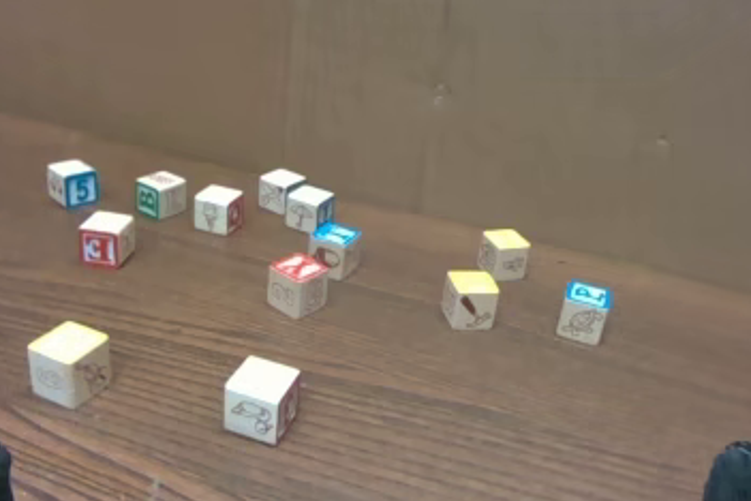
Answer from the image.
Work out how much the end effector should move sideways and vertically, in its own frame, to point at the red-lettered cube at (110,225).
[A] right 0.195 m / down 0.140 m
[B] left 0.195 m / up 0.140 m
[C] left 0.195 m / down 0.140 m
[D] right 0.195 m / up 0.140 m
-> C
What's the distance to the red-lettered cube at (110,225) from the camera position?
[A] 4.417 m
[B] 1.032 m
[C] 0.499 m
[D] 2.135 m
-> C
